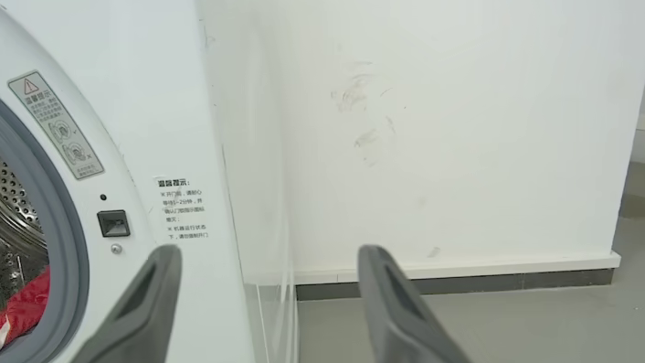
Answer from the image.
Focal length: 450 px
In this photo, of the point at (191, 310) and the point at (420, 29), the more distant one is the point at (420, 29).
In this photo, of the point at (426, 67) and the point at (51, 250), the more distant one is the point at (426, 67).
In this photo, of the point at (468, 229) and the point at (54, 305), the more distant one is the point at (468, 229).
The depth of the point at (364, 61) is 911 millimeters.
Going straight from the point at (54, 305) to the point at (364, 61) covers 716 millimeters.
